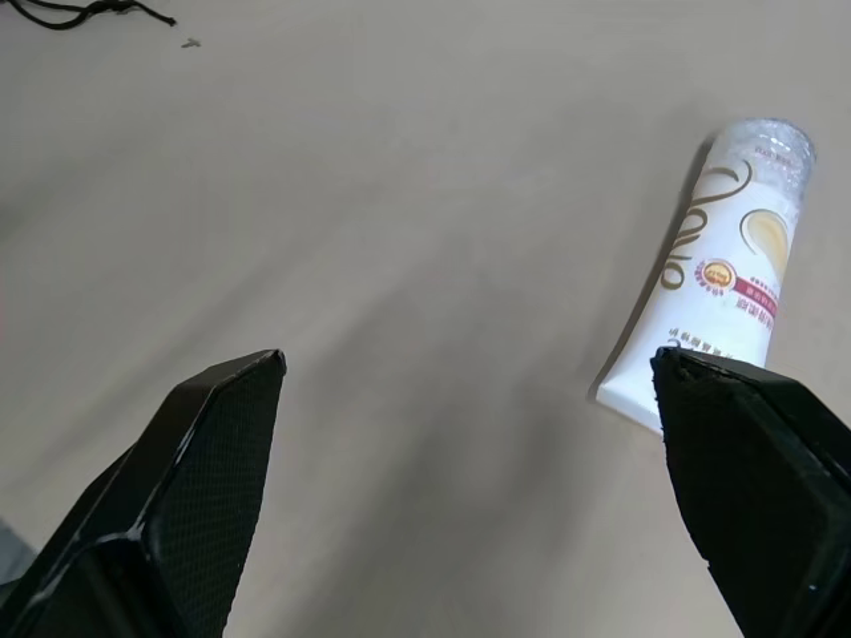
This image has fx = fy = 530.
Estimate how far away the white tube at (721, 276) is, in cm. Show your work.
Physical span ≈ 4.6 cm
Edges: (671, 252), (776, 302)
Apparent span = sqrt((776 - 671)^2 + (302 - 252)^2) = 116 px
Depth = focal length * physical span / apparent span = 530 * 4.6 / 116 = 21.0 cm
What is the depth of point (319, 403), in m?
0.177
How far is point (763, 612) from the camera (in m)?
0.067
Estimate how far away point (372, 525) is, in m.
0.159
